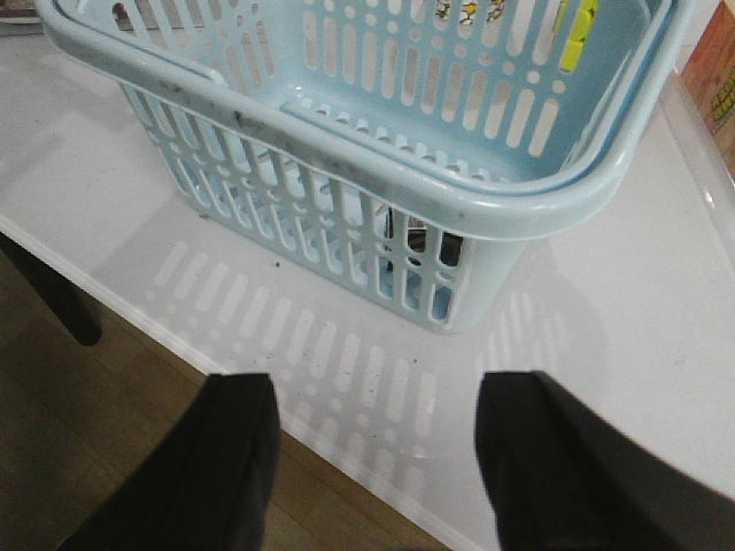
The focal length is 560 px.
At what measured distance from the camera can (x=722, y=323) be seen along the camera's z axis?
0.401 meters

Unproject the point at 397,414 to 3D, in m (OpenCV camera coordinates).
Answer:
(0.022, 0.098, 0.365)

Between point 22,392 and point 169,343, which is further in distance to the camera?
point 22,392

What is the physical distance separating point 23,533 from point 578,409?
126.6 centimetres

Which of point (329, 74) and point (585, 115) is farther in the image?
point (329, 74)

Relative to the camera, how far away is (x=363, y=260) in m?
0.370

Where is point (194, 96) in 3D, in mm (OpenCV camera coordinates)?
(-77, -75, 259)

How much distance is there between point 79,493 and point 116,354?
11.44 inches

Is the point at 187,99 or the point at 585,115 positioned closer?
the point at 187,99

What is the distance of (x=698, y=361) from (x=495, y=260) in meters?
0.196

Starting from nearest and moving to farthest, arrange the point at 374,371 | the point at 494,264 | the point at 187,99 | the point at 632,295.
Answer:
the point at 187,99
the point at 494,264
the point at 374,371
the point at 632,295

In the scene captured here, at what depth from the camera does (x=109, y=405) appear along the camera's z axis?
47.13 inches

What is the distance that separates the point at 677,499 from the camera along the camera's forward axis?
0.070m

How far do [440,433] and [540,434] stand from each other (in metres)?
0.280

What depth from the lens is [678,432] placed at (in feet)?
1.179

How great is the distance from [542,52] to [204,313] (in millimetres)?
300

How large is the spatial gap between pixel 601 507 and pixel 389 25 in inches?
16.48

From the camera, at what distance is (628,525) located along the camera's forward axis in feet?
0.227

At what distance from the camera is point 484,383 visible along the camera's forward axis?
0.348 feet

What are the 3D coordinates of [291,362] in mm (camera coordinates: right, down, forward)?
(-49, 68, 384)

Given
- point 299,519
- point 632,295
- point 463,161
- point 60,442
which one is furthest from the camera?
point 60,442

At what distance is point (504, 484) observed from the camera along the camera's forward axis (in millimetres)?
94

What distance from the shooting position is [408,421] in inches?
14.28
